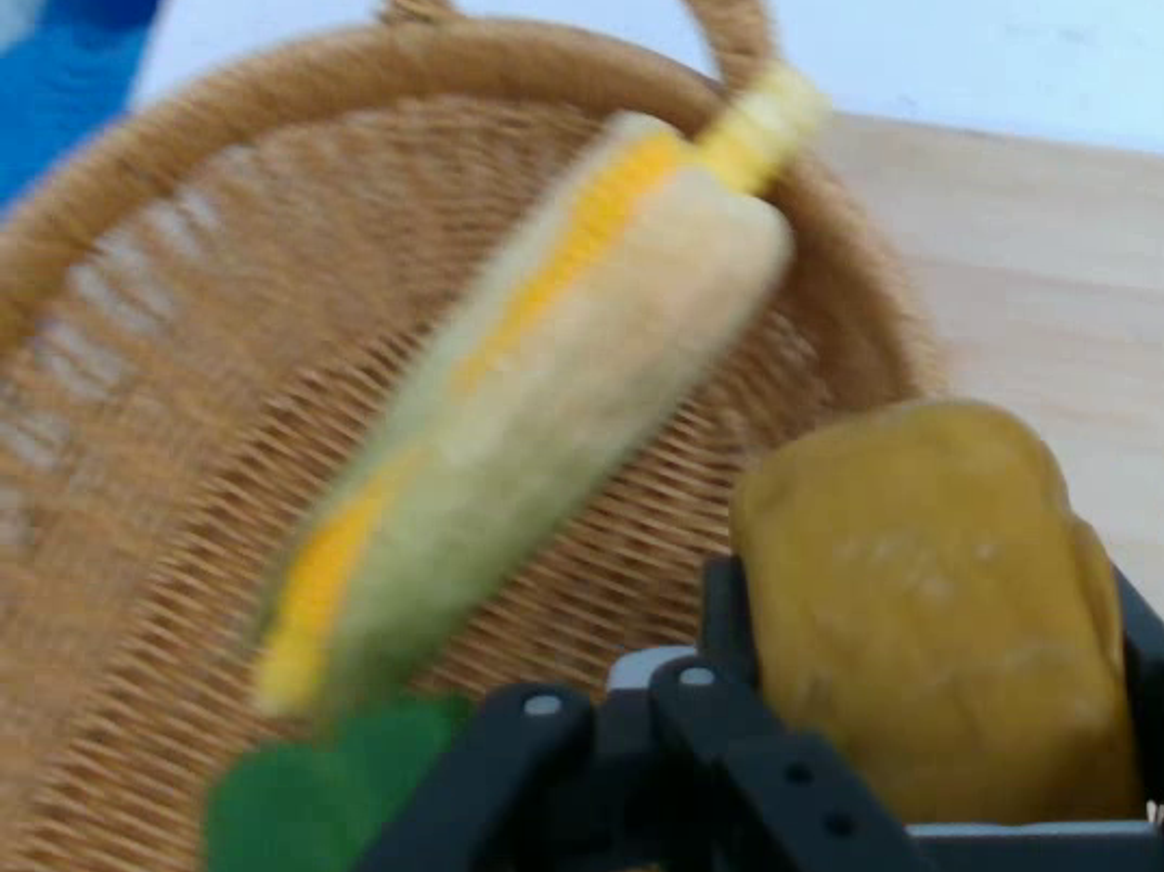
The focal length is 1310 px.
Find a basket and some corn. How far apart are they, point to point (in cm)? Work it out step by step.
Basket: at (174, 343), depth ~ 37.3 cm
Corn: at (542, 411), depth ~ 29.8 cm
Gap in the image plane ~ 11.5 cm
Depth gap = 37.3 - 29.8 = 7.5 cm
Straight-line distance = sqrt(gap in the image plane**2 + depth gap**2) = sqrt(11.5**2 + 7.5**2) = 13.7 cm
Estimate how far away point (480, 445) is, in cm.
30.0
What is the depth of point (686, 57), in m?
0.425
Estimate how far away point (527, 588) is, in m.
0.354
